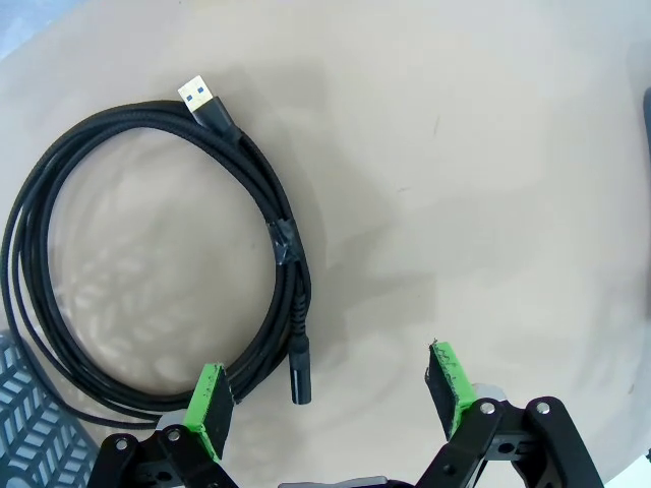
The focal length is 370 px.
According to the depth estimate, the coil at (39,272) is 0.159 metres from the camera.
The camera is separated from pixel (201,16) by 0.141 metres.
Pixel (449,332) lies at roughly 0.196 metres from the camera.
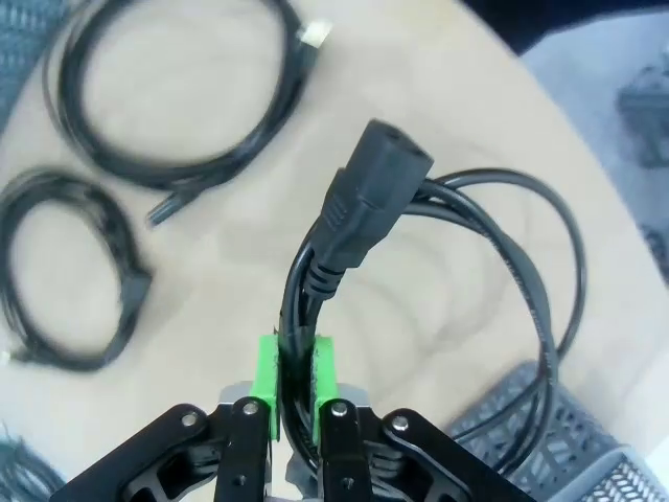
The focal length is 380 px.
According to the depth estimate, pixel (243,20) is 0.197 metres from the camera.
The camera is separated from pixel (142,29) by 0.194 metres.
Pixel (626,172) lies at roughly 1.049 metres from the camera.
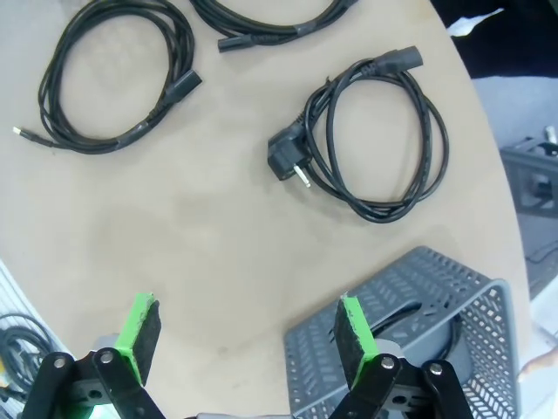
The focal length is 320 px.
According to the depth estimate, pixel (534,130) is 1.185 metres from the camera.
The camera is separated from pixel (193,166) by 0.290 metres.
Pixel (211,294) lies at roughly 0.322 metres from the camera.
